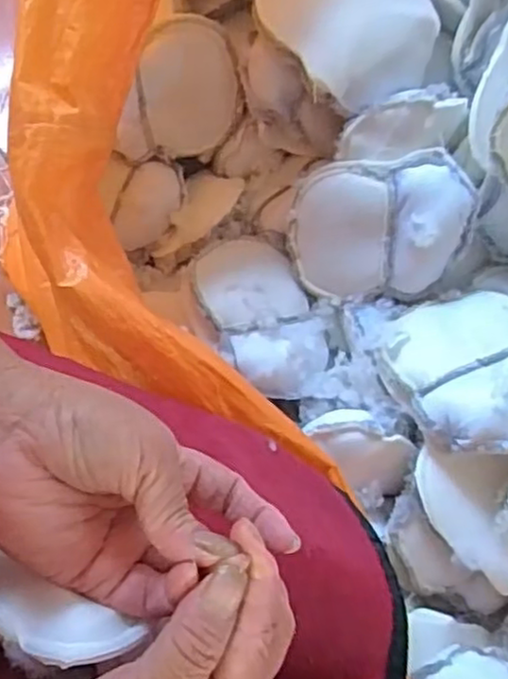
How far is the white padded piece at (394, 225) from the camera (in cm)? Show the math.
Endpoints: (289, 221), (472, 221)
Physical size ≈ 18.2 cm
Apparent size = 472 − 289 = 183 px
Focal length ≈ 680 px
Depth = focal length × physical size / apparent size = 680 × 18.2 / 183 = 67.6 cm
